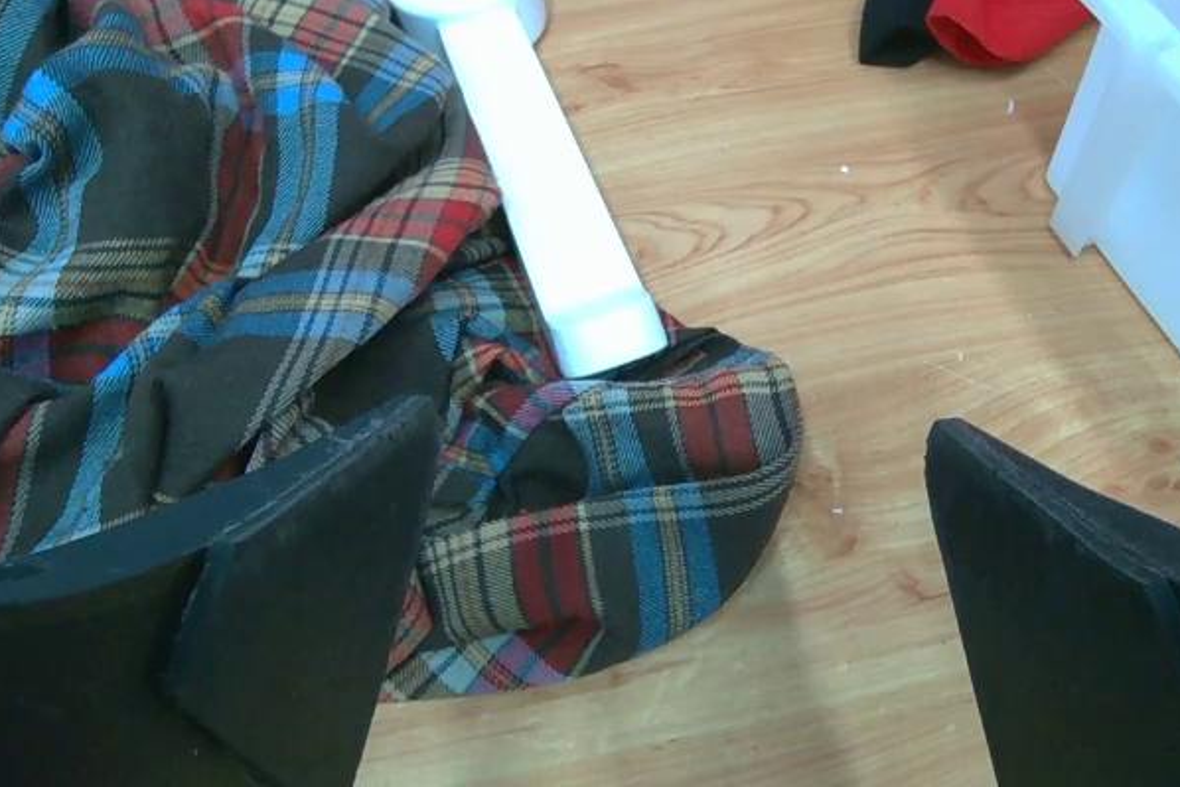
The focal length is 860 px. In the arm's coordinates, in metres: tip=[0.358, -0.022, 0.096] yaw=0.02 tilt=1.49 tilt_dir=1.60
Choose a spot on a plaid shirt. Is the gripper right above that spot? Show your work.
Plaid shirt: at (131, 196)
Going straight down, the gripper lands at: (716, 555)
Offset right in the picture ≈ -0.140 m
Offset up in the picture ≈ 0.073 m
Picture right, in the arm's axes = (cos(yaw), sin(yaw)) = (cos(0.02), sin(0.02)) = (1.000, 0.020)
Picture up, in the arm's axes = (-sin(yaw), cos(yaw)) = (-0.020, 1.000)
Move = offset right × picture right + offset up × picture up = -0.140 × (1.000, 0.020) + 0.073 × (-0.020, 1.000) = (-0.141, 0.070) m
New position = tip + move = (0.358, -0.022) + (-0.141, 0.070) = (0.217, 0.048) m
Distance to move = √((-0.141)² + 0.070²) = 0.157 m
Lined up (within 0.02 m)? 0.157 ≥ 0.02, so no
